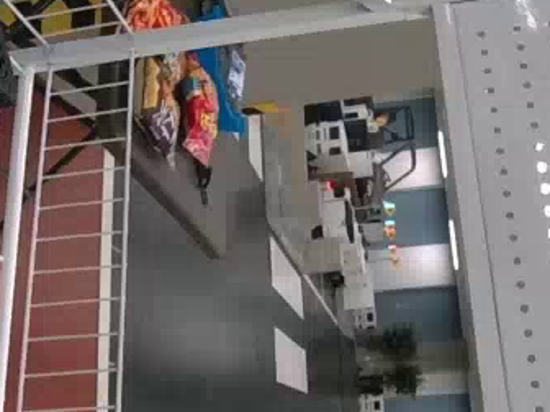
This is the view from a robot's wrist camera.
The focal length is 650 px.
### What depth does the camera see the point at (117, 98) at?
A. 1239 millimetres
B. 1851 millimetres
A

### Let me know the depth of the point at (544, 134).
A. 972 millimetres
B. 450 millimetres
C. 208 millimetres
D. 96 millimetres
B

### How much distance separates the camera from the point at (465, 35)?
A. 490 millimetres
B. 809 millimetres
A

